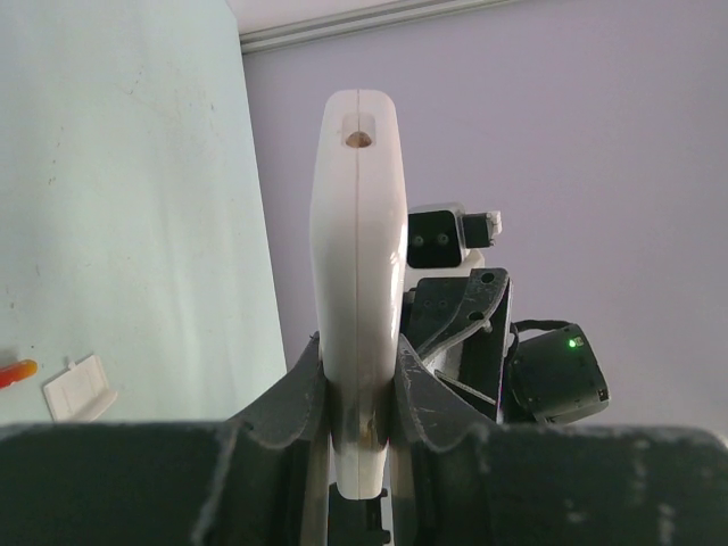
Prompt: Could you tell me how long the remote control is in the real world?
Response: 104 millimetres

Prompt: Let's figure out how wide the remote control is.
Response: 16 millimetres

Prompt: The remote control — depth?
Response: 77 millimetres

